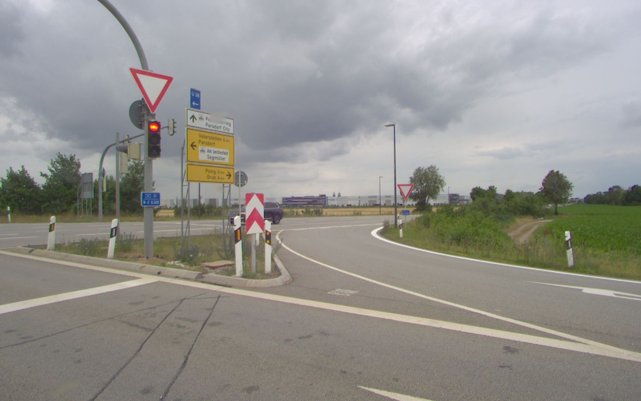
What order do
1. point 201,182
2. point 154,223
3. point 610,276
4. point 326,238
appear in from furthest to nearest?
point 154,223 > point 326,238 > point 201,182 > point 610,276

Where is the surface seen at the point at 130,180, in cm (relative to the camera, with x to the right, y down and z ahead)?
(-1977, -201, 3949)

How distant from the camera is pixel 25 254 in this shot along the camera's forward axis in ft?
34.4

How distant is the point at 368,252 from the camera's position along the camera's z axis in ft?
43.8

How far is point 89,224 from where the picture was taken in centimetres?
2424

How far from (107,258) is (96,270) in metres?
1.54

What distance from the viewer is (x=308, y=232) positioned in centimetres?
2269

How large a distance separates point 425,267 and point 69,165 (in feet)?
142

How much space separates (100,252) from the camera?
10.3 meters

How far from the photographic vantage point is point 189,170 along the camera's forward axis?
483 inches

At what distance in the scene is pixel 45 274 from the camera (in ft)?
25.2

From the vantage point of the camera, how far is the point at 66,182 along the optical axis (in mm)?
39571

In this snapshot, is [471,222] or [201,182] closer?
[201,182]

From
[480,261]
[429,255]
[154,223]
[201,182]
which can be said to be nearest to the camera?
[480,261]

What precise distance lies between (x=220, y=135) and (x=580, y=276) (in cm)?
1111

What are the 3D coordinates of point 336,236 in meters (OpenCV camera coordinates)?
(0.84, 1.84, 20.45)

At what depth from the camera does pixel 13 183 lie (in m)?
38.0

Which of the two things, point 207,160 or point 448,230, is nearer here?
point 207,160

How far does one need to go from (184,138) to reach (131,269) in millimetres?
5123

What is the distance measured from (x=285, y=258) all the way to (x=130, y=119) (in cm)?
521

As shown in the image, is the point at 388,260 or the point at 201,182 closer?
the point at 388,260

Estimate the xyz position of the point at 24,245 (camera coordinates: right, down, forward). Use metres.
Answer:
(-9.41, 1.37, 12.00)

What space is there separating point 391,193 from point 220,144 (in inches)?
617
